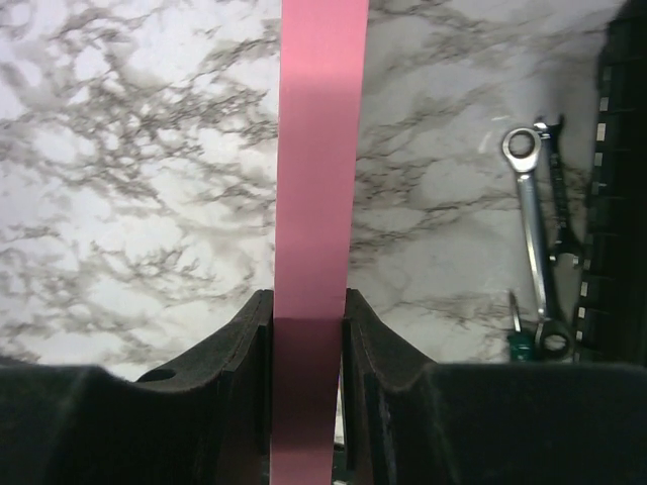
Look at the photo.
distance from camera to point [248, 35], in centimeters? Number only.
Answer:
43.0
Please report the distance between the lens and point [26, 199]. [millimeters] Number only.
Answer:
575
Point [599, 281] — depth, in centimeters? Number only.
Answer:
27.7
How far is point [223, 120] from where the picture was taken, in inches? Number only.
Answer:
18.0
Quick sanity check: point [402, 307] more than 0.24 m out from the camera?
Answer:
yes
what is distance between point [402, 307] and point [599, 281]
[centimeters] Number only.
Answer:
20.0
